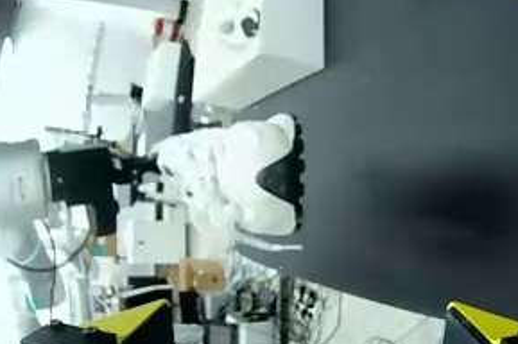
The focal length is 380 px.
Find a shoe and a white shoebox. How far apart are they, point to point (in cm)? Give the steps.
Shoe: pixel (239, 174), depth ≈ 27.6 cm
White shoebox: pixel (262, 17), depth ≈ 62.8 cm
Offset in the image plane ≈ 28.1 cm
Depth offset = 62.8 - 27.6 = 35.2 cm
Distance = √(offset in the image plane² + depth offset²) = √(28.1² + 35.2²) = 45.0 cm
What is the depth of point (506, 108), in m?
0.40
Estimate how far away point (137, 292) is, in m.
4.11
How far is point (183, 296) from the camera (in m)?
2.50
